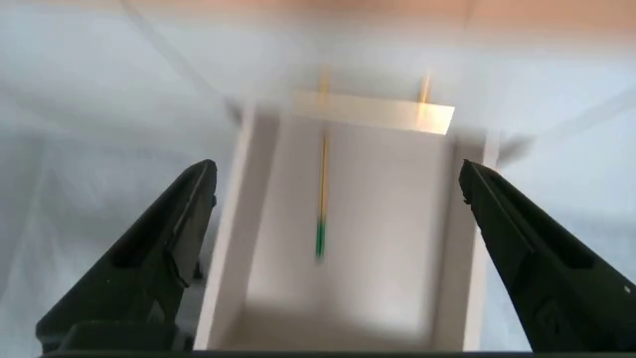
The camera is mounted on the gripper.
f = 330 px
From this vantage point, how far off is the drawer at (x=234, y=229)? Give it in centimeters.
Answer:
46.5 centimeters
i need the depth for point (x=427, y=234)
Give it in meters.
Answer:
0.555 meters
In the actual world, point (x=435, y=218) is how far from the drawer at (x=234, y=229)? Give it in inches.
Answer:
13.3 inches
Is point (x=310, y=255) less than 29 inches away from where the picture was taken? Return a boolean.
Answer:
true
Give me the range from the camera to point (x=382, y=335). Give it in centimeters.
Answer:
53.7 centimeters
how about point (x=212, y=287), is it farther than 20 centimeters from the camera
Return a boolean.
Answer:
true
